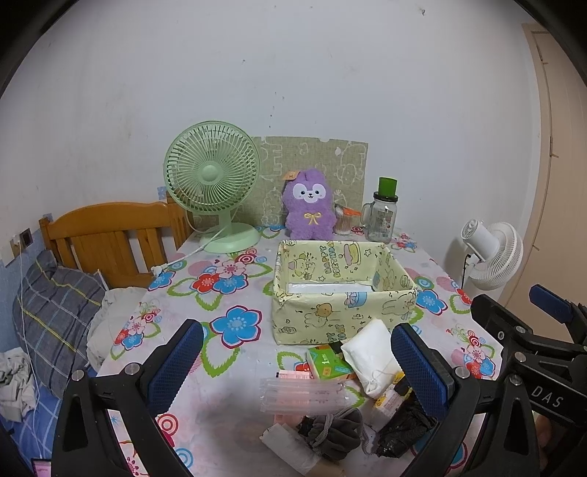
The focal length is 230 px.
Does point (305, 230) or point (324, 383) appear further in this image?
point (305, 230)

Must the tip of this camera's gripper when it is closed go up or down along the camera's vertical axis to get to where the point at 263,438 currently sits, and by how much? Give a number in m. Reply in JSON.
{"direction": "down", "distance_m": 0.155}

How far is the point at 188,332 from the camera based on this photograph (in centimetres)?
9.1

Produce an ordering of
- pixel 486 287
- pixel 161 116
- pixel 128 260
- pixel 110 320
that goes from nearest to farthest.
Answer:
pixel 110 320, pixel 161 116, pixel 486 287, pixel 128 260

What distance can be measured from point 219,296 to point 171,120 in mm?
574

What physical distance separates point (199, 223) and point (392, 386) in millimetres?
713

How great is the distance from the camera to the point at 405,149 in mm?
628

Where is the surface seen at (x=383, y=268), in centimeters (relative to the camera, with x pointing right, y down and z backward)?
(15.6, 2.1, -38.3)

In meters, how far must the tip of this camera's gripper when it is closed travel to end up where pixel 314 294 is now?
0.136

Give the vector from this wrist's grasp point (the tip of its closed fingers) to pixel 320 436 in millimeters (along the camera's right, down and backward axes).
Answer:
(24, 139, -35)

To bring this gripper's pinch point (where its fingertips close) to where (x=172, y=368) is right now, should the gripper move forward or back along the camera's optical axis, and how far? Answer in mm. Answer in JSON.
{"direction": "back", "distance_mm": 59}

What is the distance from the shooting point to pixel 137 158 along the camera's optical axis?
0.570 metres

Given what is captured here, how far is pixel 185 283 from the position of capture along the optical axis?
439 millimetres

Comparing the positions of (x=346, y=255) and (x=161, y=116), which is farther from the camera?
(x=161, y=116)

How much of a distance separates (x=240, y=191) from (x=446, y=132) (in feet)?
2.428

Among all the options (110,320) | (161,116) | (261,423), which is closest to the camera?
(261,423)

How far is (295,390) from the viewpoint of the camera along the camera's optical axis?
8.88 inches

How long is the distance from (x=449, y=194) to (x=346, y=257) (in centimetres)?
63.3

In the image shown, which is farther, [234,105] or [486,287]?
[486,287]

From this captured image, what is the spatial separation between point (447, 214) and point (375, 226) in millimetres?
405

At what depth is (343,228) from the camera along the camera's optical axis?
0.671m

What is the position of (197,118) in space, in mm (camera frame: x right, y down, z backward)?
(-298, -419, -543)

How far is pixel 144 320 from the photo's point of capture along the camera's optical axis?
12.88 inches

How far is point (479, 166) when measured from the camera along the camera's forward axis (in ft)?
2.116

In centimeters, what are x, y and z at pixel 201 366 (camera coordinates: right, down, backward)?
(-13.3, 15.4, -27.0)

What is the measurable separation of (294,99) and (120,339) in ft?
2.369

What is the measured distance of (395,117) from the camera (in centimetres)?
57.6
